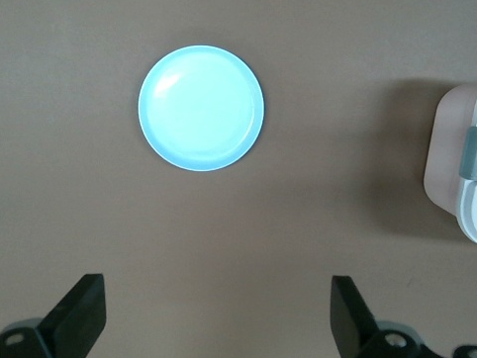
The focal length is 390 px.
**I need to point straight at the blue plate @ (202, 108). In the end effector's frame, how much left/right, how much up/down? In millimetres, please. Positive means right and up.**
(-50, 92)

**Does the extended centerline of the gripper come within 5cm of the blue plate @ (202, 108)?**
no

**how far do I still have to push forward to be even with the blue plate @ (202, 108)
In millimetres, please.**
429

